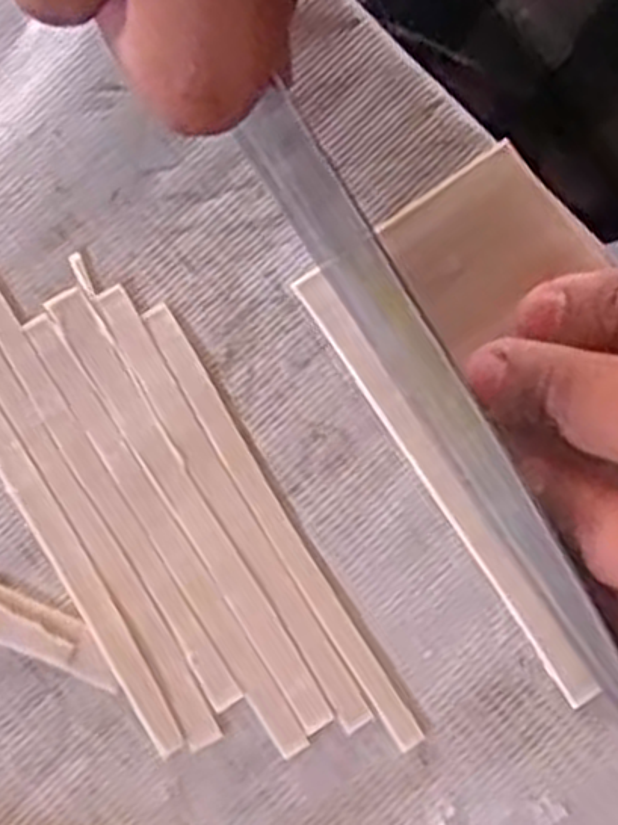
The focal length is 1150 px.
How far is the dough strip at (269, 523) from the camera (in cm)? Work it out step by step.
Opposite edges: (150, 308), (414, 748)
Actual size ~ 10.0 cm
Apparent size = sqrt((414 - 150)**2 + (748 - 308)**2) = 513 px
Distance = focal length * actual size / apparent size = 1150 * 10.0 / 513 = 22.4 cm
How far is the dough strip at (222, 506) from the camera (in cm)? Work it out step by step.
Opposite edges: (89, 303), (379, 709)
Actual size ~ 9.7 cm
Apparent size = sqrt((379 - 89)**2 + (709 - 303)**2) = 499 px
Distance = focal length * actual size / apparent size = 1150 * 9.7 / 499 = 22.4 cm
